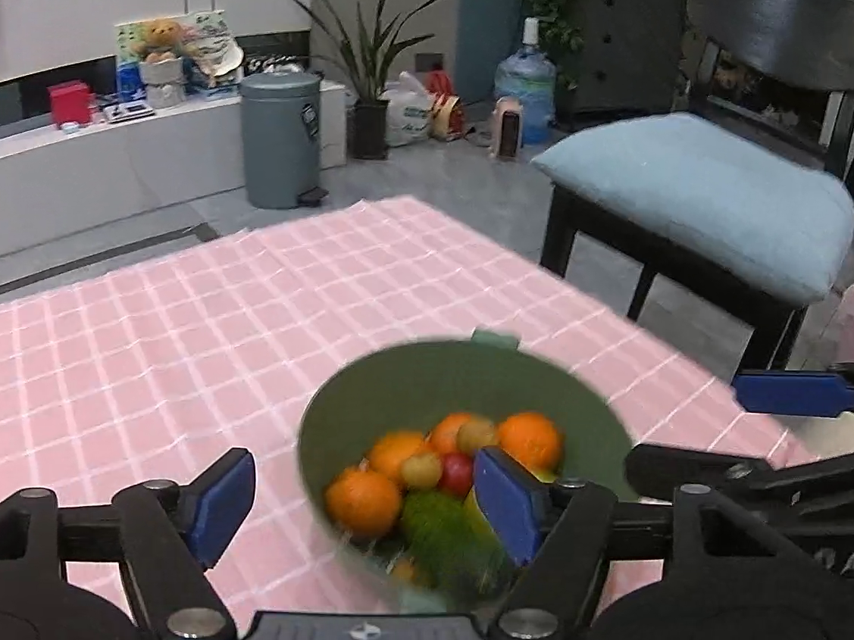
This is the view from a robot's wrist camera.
Input: If you kept only the pixel columns with index below width / 2, would the part of the pink checked cloth located at x=86, y=391 still be visible?
Output: yes
Input: If a lamp at the camera lit two equally pale objects, which would get more light, the orange located at x=363, y=504 or the potted plant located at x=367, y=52?
Output: the orange
Input: Is the grey bin located at x=279, y=103 closer to the image's left edge than to its right edge?
Output: yes
